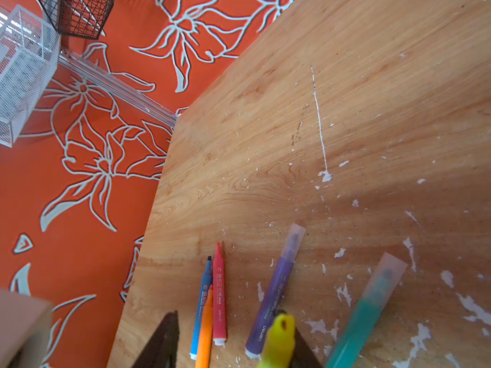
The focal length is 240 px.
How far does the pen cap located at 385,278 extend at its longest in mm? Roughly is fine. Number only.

35

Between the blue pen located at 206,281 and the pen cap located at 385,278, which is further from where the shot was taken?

blue pen

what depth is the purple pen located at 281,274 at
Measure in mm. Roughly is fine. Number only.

242

